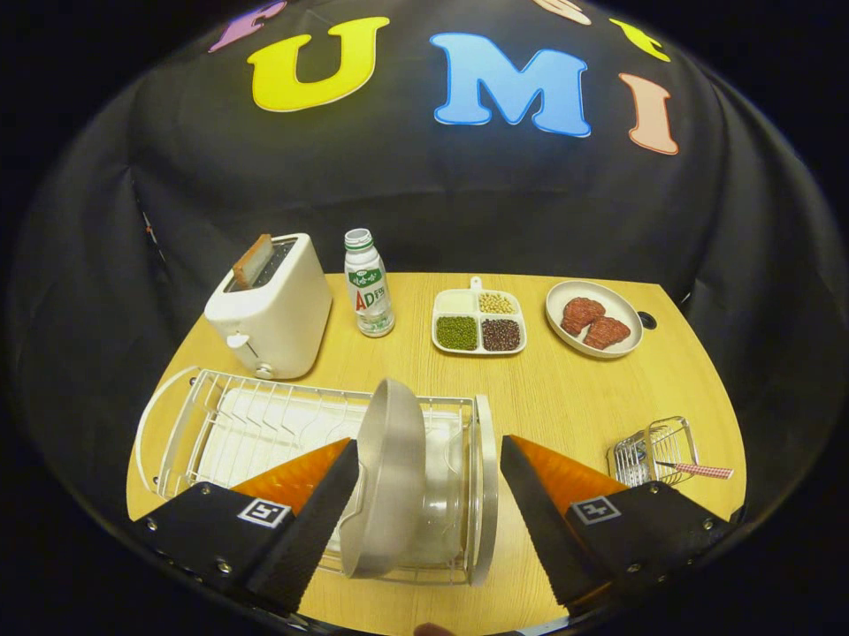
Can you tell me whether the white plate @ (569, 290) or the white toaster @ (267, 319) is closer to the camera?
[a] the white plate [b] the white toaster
b
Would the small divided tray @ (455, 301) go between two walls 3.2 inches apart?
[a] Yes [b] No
b
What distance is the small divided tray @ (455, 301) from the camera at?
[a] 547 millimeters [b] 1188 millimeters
a
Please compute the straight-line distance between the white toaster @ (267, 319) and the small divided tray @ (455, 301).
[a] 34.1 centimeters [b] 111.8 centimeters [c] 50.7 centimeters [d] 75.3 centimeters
a
